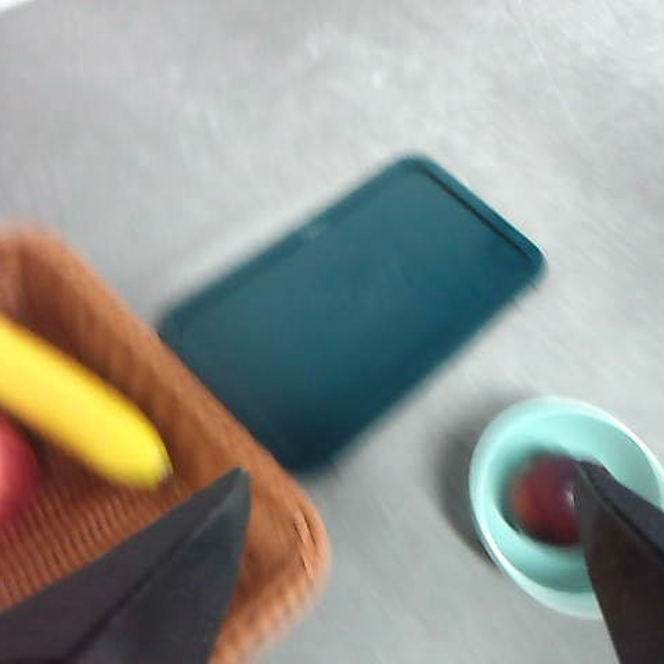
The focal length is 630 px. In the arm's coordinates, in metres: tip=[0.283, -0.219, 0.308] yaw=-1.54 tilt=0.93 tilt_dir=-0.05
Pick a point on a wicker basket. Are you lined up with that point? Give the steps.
Wicker basket: at (24, 273)
Where the gripper would land if lowered straight down: (370, 648)
Offset right in the picture: about -0.224 m
Offset up in the picture: about 0.202 m
Picture right, in the arm's axes = (cos(yaw), sin(yaw)) = (cos(-1.54), sin(-1.54)) = (0.031, -1.000)
Picture up, in the arm's axes = (-sin(yaw), cos(yaw)) = (1.000, 0.031)
Move = offset right * picture right + offset up * picture up = -0.224 * (0.031, -1.000) + 0.202 * (1.000, 0.031) = (0.195, 0.230) m
Target = tip + move = (0.283, -0.219) + (0.195, 0.230) = (0.478, 0.011) m
Distance to move = sqrt(0.195^2 + 0.230^2) = 0.302 m
Lined up (within 0.02 m)? 0.302 >= 0.02, so no
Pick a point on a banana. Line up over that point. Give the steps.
Banana: at (14, 370)
Where the gripper would land if lowered straight down: (370, 648)
Offset right in the picture: about -0.203 m
Offset up in the picture: about 0.130 m
Picture right, in the arm's axes = (cos(yaw), sin(yaw)) = (cos(-1.54), sin(-1.54)) = (0.031, -1.000)
Picture up, in the arm's axes = (-sin(yaw), cos(yaw)) = (1.000, 0.031)
Move = offset right * picture right + offset up * picture up = -0.203 * (0.031, -1.000) + 0.130 * (1.000, 0.031) = (0.124, 0.207) m
Target = tip + move = (0.283, -0.219) + (0.124, 0.207) = (0.407, -0.012) m
Distance to move = sqrt(0.124^2 + 0.207^2) = 0.241 m
Lined up to begin with (within 0.02 m)? 0.241 >= 0.02, so no
